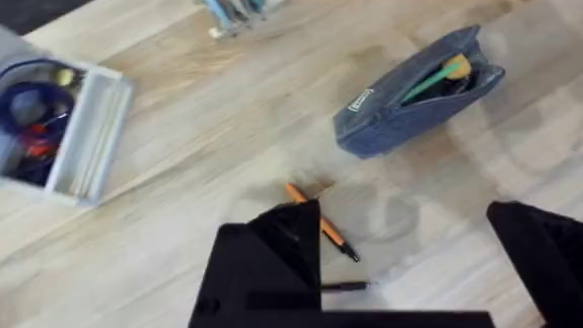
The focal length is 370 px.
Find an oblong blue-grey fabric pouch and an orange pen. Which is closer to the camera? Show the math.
Oblong blue-grey fabric pouch: at (379, 121), depth: about 44.4 cm
Orange pen: at (343, 244), depth: about 51.0 cm
Depths: 44.4 < 51.0
Closer: oblong blue-grey fabric pouch
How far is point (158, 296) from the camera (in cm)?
50.2
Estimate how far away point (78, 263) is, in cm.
50.2
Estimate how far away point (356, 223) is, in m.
0.521
